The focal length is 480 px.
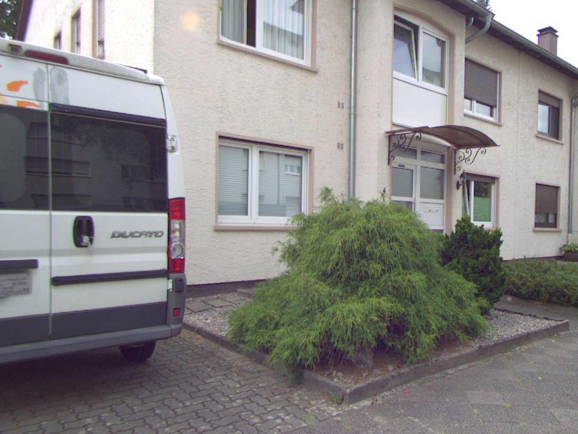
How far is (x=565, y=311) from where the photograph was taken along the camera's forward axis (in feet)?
23.8

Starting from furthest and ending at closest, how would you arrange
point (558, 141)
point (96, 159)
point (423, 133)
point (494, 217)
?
point (558, 141) → point (494, 217) → point (423, 133) → point (96, 159)

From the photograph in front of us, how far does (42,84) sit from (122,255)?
1276mm

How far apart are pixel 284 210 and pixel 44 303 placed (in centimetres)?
532

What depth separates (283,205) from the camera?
853 centimetres

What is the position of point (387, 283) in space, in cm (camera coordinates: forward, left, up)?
(430, -91, -59)

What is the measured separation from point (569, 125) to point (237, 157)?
41.1ft

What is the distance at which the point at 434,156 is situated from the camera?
1048 centimetres

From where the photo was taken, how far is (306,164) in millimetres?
8716

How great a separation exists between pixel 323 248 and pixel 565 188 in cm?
1363

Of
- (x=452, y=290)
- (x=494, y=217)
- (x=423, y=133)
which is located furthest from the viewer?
(x=494, y=217)

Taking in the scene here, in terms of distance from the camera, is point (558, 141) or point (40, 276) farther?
point (558, 141)

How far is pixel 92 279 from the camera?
3.64 m

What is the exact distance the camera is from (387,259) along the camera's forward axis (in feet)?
14.5

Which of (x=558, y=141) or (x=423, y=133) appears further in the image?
(x=558, y=141)

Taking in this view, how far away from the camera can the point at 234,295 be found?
24.3ft

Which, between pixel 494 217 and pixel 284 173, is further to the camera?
pixel 494 217

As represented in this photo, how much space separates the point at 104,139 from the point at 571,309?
23.8 ft

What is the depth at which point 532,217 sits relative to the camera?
44.7 feet

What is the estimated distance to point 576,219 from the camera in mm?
15258

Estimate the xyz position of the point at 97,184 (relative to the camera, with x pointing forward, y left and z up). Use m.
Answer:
(3.65, 1.39, 0.23)

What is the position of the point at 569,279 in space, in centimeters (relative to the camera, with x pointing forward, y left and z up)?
(731, -452, -96)

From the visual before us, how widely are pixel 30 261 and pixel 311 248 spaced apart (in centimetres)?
242
